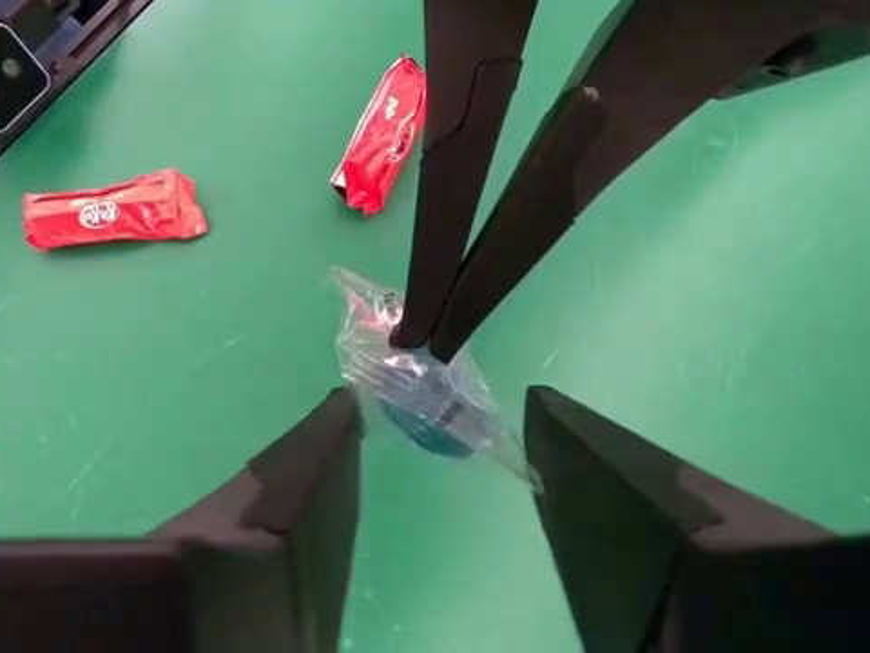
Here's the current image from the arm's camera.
Q1. Which direction, left or right, aligns the end effector with the red-wrapped candy located at 144,209?
A1. Left.

Q2. After going 77 mm forward, am I still short of the red-wrapped candy located at 144,209?
A2. Yes.

